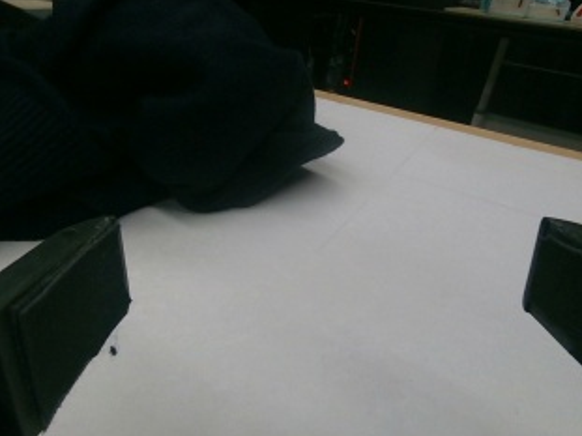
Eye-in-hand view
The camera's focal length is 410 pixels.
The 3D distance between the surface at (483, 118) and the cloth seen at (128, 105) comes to 161.7 cm.
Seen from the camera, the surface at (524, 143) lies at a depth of 45.6 cm.
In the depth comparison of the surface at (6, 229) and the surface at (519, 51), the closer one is the surface at (6, 229).
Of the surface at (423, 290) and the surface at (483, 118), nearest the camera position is the surface at (423, 290).
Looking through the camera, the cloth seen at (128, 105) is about 22.8 cm away.
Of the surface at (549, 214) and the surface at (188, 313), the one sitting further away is the surface at (549, 214).
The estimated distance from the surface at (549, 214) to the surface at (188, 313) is 26.8 cm.
